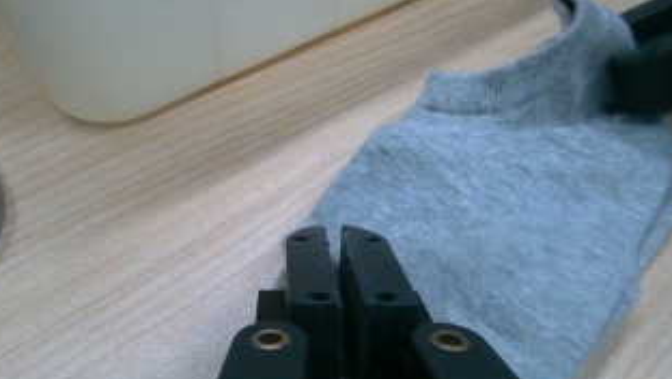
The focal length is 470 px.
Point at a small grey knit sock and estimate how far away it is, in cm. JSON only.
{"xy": [520, 188], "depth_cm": 13.2}
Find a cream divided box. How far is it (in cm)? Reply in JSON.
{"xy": [126, 44], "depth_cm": 14.3}
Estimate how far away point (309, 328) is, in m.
0.08
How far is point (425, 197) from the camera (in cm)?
13.1
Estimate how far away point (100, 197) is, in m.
0.15
